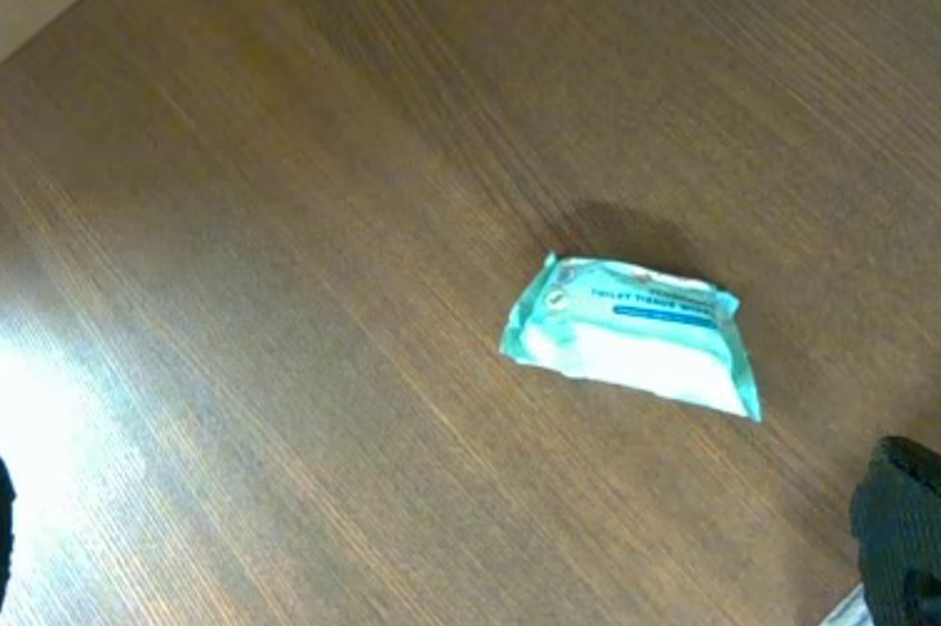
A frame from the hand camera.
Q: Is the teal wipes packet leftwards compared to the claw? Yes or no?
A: No
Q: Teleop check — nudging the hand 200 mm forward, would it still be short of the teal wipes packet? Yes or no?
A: Yes
